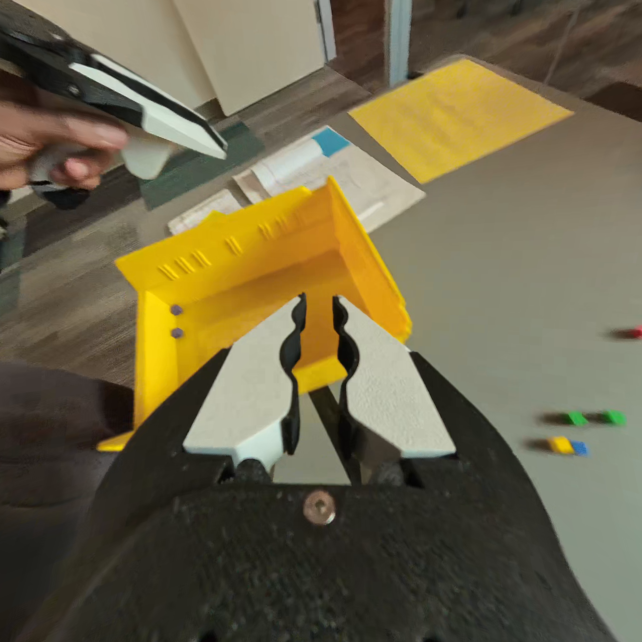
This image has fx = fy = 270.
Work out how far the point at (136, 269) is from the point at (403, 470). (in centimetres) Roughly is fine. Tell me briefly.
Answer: They're about 38 cm apart.
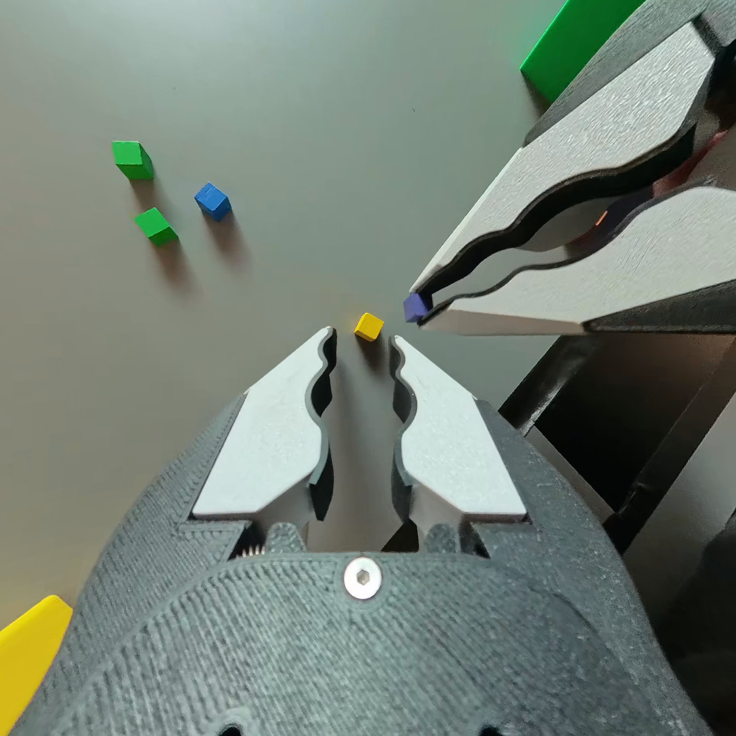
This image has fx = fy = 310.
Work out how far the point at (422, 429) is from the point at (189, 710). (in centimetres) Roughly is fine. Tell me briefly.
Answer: They're about 6 cm apart.
